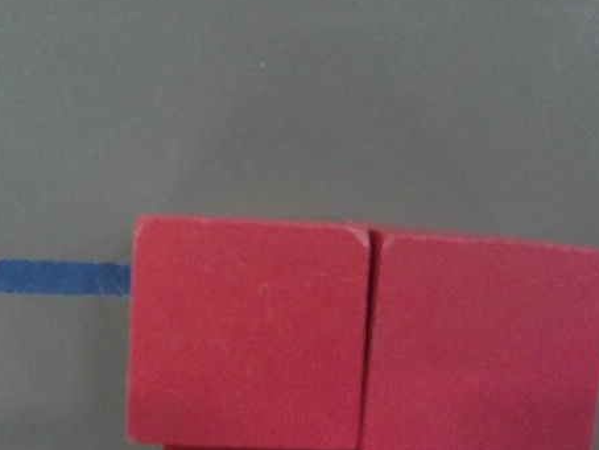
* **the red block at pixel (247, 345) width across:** 5.0 cm
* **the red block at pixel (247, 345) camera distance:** 13.2 cm
